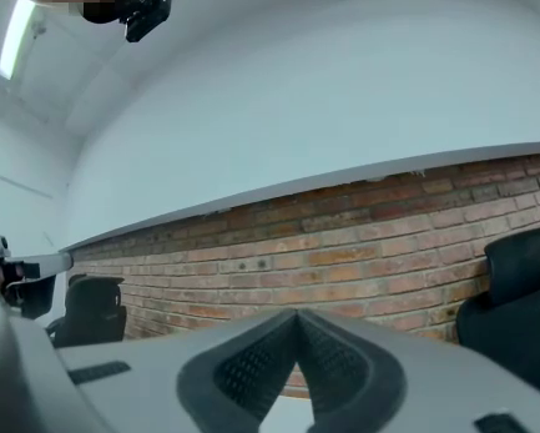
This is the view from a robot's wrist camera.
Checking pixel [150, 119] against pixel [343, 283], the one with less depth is pixel [343, 283].
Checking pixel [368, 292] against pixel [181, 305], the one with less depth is pixel [368, 292].
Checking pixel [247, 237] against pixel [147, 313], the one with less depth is pixel [247, 237].
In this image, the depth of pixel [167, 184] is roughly 83 centimetres.
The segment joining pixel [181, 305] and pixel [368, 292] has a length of 79 centimetres.
